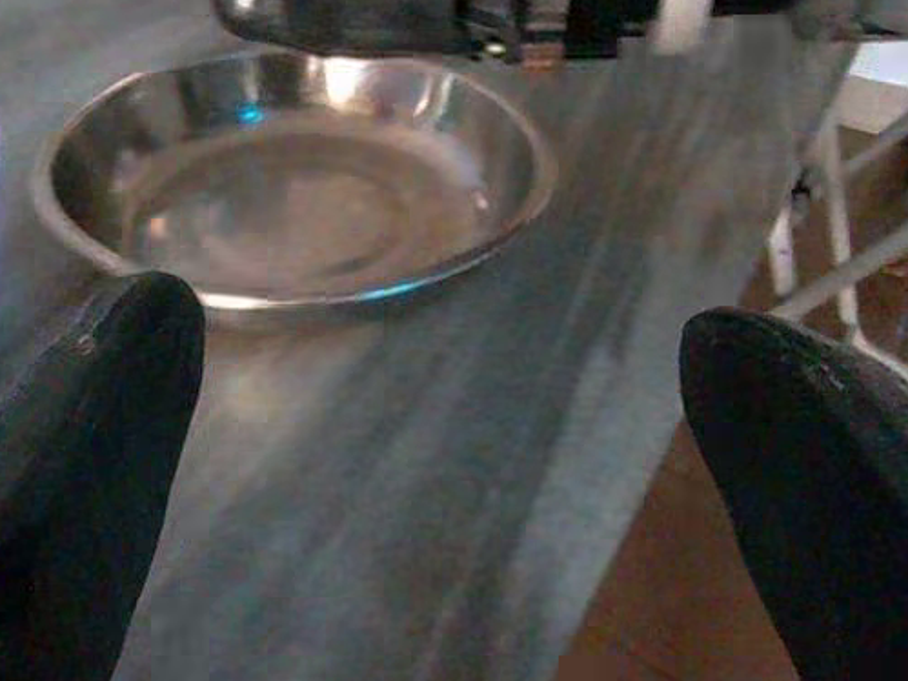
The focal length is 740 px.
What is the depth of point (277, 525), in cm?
16.5
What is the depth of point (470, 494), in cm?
17.4
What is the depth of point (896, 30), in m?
0.15
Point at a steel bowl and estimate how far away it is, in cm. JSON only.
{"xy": [293, 181], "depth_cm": 26.1}
